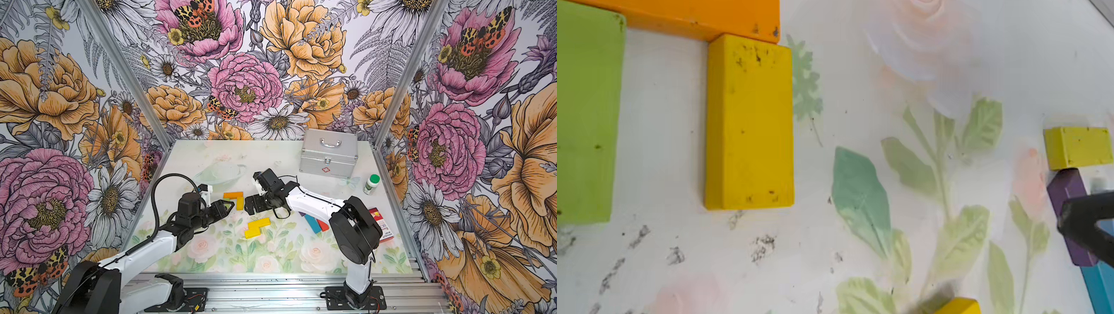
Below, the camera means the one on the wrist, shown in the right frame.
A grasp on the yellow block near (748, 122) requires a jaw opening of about 3.2cm.
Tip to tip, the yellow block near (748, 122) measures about 5.9cm.
